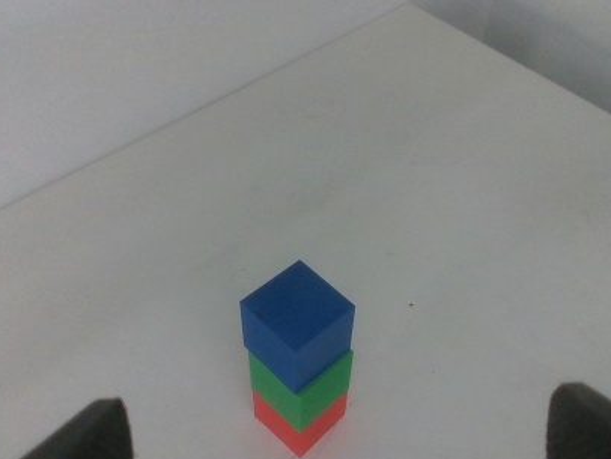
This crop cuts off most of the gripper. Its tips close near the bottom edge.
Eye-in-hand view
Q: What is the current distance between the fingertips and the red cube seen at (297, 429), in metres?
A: 0.366 m
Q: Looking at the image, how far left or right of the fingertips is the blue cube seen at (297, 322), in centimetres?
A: 1.8 cm to the left
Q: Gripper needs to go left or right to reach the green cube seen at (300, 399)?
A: left
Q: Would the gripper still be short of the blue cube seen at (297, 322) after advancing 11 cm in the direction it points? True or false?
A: true
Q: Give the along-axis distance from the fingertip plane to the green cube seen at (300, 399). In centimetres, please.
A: 27.1 cm
